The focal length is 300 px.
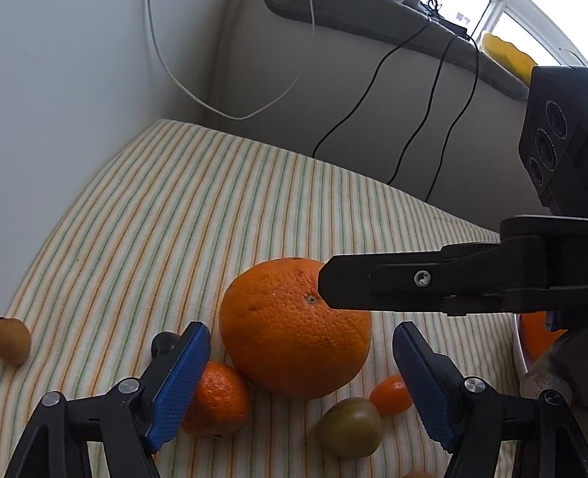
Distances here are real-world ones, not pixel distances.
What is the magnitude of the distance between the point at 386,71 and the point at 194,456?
0.44m

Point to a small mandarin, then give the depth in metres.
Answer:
[219, 402], 0.101 metres

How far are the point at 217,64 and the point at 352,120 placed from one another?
21.9 centimetres

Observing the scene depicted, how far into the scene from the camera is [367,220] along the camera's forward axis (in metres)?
0.26

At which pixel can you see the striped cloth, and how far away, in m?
(191, 215), 0.200 m

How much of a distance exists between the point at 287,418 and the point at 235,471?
0.04 meters

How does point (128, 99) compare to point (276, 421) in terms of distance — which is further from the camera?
point (128, 99)

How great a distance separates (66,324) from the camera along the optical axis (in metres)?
0.12

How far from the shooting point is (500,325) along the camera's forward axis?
0.22 meters

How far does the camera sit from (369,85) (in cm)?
36.1

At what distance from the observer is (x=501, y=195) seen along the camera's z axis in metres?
0.46

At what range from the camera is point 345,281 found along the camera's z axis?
0.325 ft

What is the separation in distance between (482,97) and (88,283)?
20.24 inches

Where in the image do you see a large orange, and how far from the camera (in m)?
[295,327], 0.116 m

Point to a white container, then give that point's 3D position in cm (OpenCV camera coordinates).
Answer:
(521, 355), at (17.5, 8.9, 16.5)

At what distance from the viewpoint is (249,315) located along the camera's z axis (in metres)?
0.12

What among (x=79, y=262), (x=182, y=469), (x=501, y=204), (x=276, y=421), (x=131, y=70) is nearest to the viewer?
(x=182, y=469)

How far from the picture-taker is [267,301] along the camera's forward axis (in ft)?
0.40

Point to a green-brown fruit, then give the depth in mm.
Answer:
(349, 428), 116 mm

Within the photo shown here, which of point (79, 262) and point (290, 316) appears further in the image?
point (79, 262)

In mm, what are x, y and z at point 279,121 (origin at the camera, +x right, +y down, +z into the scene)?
(-23, -176, 418)

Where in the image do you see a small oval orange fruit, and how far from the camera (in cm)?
(391,394), 14.0 cm

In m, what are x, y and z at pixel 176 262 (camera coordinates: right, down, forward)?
(-0.073, 0.014, 0.173)
